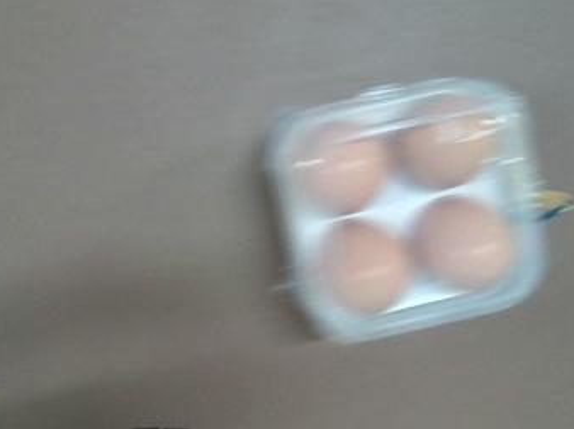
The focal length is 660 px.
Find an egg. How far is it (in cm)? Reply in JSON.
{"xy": [466, 250], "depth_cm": 26.9}
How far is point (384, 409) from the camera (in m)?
0.33
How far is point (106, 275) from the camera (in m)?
0.32
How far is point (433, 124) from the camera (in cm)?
26.1
